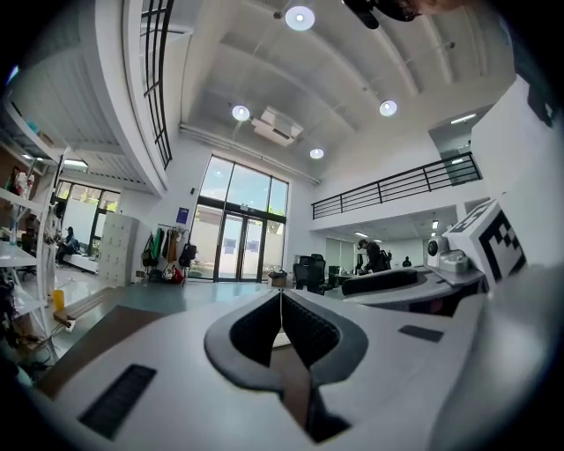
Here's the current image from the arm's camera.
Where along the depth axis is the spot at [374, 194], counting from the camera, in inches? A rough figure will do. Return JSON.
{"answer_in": 152}
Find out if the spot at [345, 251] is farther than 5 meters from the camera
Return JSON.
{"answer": true}
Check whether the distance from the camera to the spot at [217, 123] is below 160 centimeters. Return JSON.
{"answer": false}
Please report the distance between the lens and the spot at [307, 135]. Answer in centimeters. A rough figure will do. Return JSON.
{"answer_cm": 495}
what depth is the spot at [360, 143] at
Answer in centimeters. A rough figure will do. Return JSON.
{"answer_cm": 437}
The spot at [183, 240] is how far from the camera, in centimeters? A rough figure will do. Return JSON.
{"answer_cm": 324}
